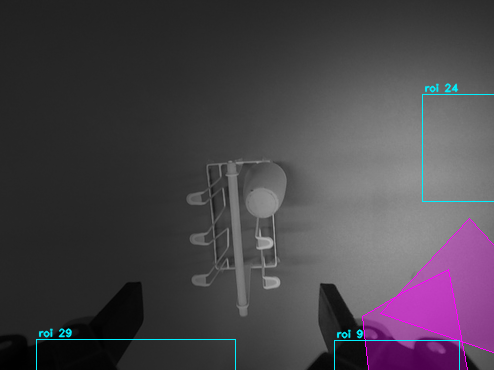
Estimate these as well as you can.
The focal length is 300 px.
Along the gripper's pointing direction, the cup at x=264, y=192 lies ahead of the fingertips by 30.2 centimetres.
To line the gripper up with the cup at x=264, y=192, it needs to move 3.3 centimetres right.
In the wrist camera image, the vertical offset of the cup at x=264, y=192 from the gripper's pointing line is 3.0 centimetres up.
